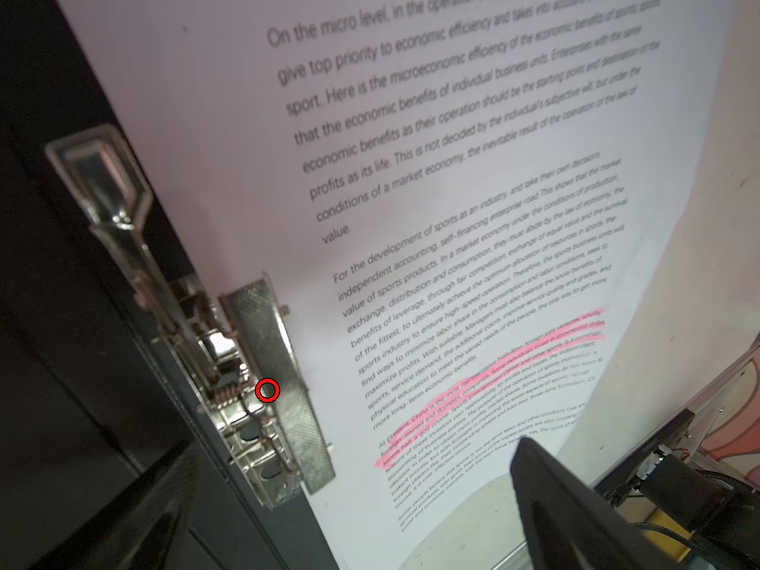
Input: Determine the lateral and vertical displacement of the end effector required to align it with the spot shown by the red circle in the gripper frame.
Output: 19 mm left / 30 mm up.
